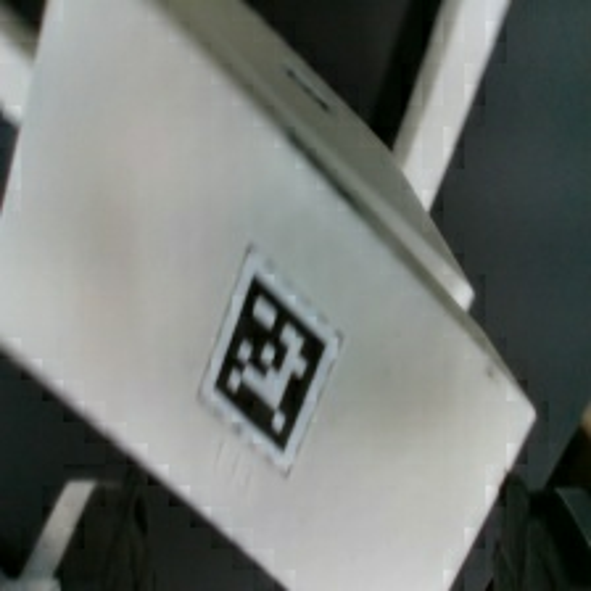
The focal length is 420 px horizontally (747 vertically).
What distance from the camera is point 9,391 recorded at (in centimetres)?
28.4

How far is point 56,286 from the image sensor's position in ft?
0.310

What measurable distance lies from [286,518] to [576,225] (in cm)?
25.3

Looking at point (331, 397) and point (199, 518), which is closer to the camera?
point (331, 397)

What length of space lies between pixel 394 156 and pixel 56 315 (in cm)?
19.3

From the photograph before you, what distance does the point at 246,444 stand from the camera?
0.334 ft

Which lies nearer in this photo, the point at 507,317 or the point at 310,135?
the point at 310,135

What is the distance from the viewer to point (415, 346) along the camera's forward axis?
97mm

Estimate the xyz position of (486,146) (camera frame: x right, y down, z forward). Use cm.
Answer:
(11.6, -5.1, 26.0)

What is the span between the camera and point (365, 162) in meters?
0.151

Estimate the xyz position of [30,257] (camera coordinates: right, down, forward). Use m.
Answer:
(-0.060, -0.004, 0.093)

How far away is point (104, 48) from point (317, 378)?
6.1cm

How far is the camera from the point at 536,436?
30.6cm

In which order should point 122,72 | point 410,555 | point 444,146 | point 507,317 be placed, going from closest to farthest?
1. point 122,72
2. point 410,555
3. point 444,146
4. point 507,317

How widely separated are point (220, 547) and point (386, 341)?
25.2cm

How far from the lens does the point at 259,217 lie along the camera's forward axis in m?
0.091

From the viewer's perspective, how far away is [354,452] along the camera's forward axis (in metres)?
0.102

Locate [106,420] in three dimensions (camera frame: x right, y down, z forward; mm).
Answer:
(-46, 18, 101)

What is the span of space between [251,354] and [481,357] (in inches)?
2.10

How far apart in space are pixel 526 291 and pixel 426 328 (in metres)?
0.222

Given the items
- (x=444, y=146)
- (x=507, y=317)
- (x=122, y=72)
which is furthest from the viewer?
(x=507, y=317)

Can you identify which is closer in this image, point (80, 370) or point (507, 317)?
point (80, 370)

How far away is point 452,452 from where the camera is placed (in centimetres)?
10.2
